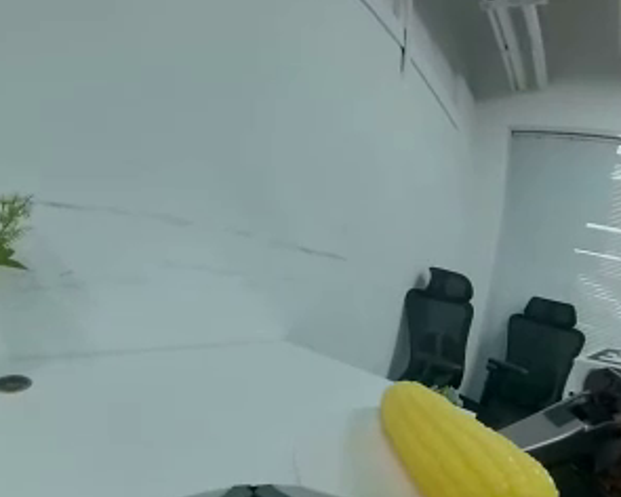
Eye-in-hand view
The camera is separated from the point at 436,74 by 1.98 metres.
As the crow flies, the point at 462,194 to the point at 436,74 is 0.89 metres.
The camera is separated from the point at 447,300 by 1.91 metres.
Relative to the camera, the point at 462,194 sits at a depth of 2.46 metres.
Comparing the point at 108,260 and the point at 171,329, the smaller distance from the camera belongs to the point at 108,260.
From the viewpoint of this photo, the point at 459,281 is 1.94 metres away.
